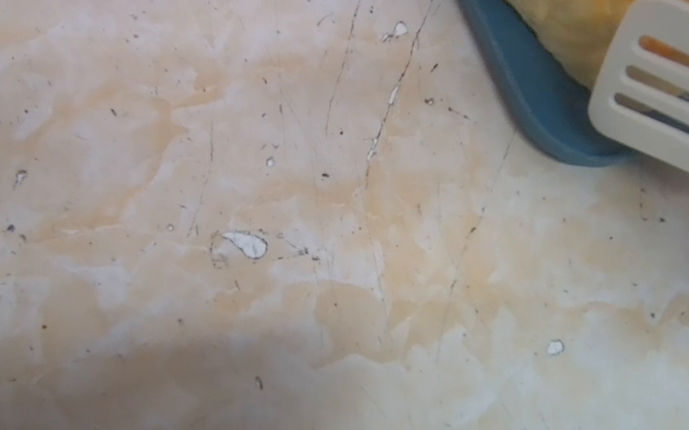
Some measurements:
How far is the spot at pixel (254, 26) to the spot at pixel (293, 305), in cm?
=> 11.2 centimetres
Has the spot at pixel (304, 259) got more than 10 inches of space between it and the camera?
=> no
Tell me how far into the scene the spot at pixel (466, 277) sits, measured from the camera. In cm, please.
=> 20.1 centimetres
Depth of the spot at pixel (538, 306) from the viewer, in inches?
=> 8.1 inches
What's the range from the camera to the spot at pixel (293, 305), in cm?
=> 17.9 centimetres
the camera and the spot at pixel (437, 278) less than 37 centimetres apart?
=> yes
